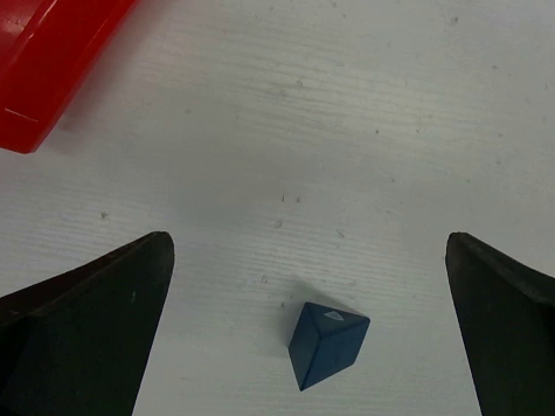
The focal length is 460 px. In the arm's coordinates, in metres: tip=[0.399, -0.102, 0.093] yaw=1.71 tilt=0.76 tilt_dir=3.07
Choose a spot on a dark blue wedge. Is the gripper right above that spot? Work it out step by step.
Dark blue wedge: pixel (328, 344)
Spot straight below the gripper: (277, 219)
Gap right in the picture ≈ 0.022 m
Gap up in the picture ≈ -0.057 m
Picture right, in the arm's axes = (cos(yaw), sin(yaw)) = (cos(1.71), sin(1.71)) = (-0.139, 0.990)
Picture up, in the arm's axes = (-sin(yaw), cos(yaw)) = (-0.990, -0.139)
Move = gap right · picture right + gap up · picture up = 0.022 · (-0.139, 0.990) + (-0.057) · (-0.990, -0.139) = (0.053, 0.030) m
New position = tip + move = (0.399, -0.102) + (0.053, 0.030) = (0.452, -0.072) m
Length of the move = √(0.053² + 0.030²) = 0.061 m
Lined up (within 0.02 m)? 0.061 ≥ 0.02, so no
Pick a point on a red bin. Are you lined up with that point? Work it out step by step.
Red bin: pixel (55, 0)
Spot straight below the gripper: (277, 219)
Gap right in the picture ≈ -0.083 m
Gap up in the picture ≈ 0.089 m
Picture right, in the arm's axes = (cos(yaw), sin(yaw)) = (cos(1.71), sin(1.71)) = (-0.139, 0.990)
Picture up, in the arm's axes = (-sin(yaw), cos(yaw)) = (-0.990, -0.139)
Move = gap right · picture right + gap up · picture up = -0.083 · (-0.139, 0.990) + 0.089 · (-0.990, -0.139) = (-0.077, -0.095) m
New position = tip + move = (0.399, -0.102) + (-0.077, -0.095) = (0.322, -0.197) m
Length of the move = √((-0.077)² + (-0.095)²) = 0.122 m
Lined up (within 0.02 m)? 0.122 ≥ 0.02, so no
